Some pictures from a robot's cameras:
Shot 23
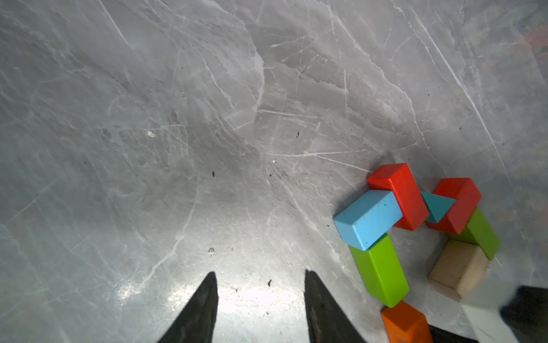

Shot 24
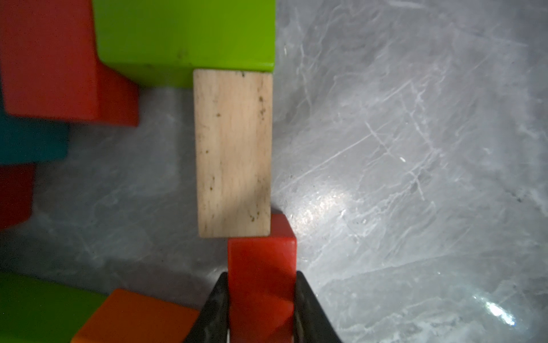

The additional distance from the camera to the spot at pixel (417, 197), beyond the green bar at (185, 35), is 50 mm.
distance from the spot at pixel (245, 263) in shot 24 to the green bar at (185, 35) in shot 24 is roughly 82 mm
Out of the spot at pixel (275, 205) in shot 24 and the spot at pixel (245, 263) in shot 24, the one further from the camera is the spot at pixel (275, 205) in shot 24.
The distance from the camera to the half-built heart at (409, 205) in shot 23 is 193 mm.
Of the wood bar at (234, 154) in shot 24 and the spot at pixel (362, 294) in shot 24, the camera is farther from the spot at pixel (362, 294) in shot 24.
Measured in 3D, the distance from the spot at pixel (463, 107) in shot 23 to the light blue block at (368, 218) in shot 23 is 241 mm.
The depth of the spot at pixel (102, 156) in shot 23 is 145 mm.
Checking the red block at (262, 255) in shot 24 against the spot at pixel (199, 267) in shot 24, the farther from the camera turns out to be the spot at pixel (199, 267) in shot 24.
